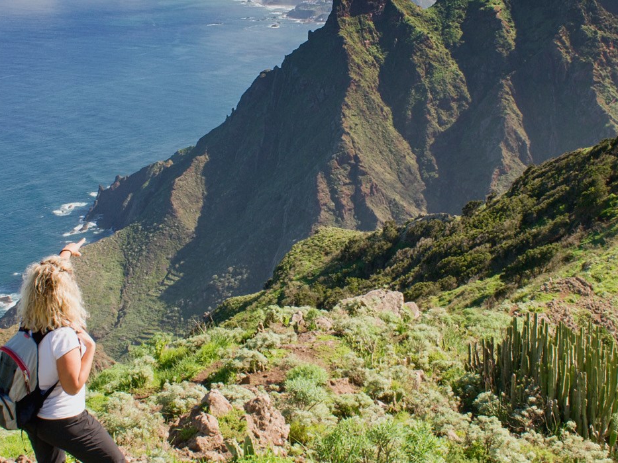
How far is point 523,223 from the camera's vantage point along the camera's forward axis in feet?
122

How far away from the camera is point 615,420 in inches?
496

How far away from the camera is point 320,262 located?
181 ft

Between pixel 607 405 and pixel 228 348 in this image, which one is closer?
pixel 607 405

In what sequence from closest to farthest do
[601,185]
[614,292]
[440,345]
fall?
[440,345]
[614,292]
[601,185]

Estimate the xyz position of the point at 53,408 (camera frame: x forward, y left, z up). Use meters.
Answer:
(6.95, 2.62, -1.82)

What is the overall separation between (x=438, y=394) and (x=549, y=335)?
2631 mm

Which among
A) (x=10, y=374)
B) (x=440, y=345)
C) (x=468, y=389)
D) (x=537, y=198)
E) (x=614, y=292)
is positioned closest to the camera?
(x=10, y=374)

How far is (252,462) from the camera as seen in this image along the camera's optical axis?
9163 millimetres

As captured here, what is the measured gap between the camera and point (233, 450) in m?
9.84

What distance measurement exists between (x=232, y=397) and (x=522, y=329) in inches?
259

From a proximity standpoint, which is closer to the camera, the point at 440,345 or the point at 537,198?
the point at 440,345

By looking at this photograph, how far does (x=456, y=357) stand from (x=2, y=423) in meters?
11.8

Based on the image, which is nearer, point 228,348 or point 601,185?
point 228,348

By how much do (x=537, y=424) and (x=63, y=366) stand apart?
31.1 ft

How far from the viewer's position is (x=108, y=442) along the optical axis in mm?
7526

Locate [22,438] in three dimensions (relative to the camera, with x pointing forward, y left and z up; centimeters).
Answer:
(1085, 459, -332)

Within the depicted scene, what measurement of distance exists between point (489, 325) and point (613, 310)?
3660 millimetres

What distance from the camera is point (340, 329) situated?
1700cm

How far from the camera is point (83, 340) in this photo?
23.2ft

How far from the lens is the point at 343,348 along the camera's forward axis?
16.0 metres

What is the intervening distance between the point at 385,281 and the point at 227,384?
28.6 meters

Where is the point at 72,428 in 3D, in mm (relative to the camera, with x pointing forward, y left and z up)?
(7127, 2483, -2075)
